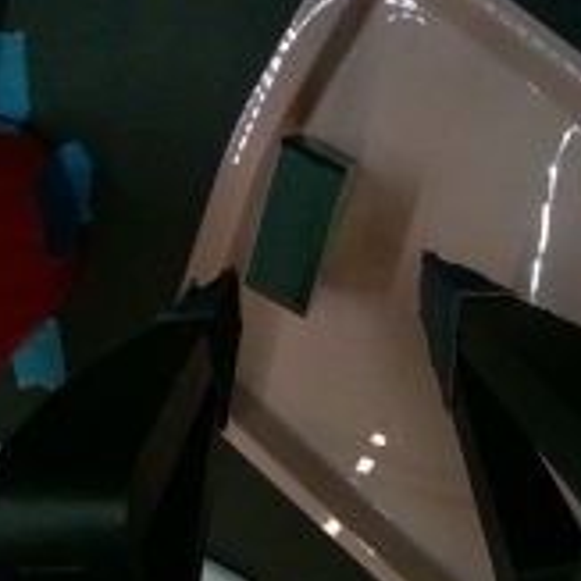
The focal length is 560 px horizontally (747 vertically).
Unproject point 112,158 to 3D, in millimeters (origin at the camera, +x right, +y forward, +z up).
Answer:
(-70, 219, 39)

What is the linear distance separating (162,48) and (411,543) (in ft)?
0.559

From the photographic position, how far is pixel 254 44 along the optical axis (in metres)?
0.201

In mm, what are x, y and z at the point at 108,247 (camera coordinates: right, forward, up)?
(-73, 225, 13)

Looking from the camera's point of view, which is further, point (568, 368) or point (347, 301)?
point (347, 301)

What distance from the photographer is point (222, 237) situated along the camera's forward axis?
0.668 ft

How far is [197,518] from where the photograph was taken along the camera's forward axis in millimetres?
111

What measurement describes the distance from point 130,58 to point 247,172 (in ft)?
0.199

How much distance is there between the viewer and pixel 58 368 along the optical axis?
0.782 feet

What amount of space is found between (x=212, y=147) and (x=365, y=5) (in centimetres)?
6.9

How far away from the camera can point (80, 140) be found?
0.220m

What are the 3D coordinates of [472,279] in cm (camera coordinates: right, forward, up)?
(4.0, 12.3, 0.2)

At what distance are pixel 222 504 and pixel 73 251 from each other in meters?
0.097

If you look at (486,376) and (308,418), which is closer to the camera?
(486,376)

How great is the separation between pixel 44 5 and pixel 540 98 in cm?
18.8

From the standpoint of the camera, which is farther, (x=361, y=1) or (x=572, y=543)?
(x=361, y=1)

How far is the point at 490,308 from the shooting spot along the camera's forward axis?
0.109 metres

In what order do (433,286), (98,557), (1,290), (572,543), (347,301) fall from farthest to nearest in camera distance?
(347,301) → (1,290) → (433,286) → (572,543) → (98,557)

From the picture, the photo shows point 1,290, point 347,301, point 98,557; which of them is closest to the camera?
point 98,557

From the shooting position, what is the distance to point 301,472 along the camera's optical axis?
0.216 meters

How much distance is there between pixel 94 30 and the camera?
21.2 cm

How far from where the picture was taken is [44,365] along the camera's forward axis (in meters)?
0.239

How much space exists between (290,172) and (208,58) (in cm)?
6.5
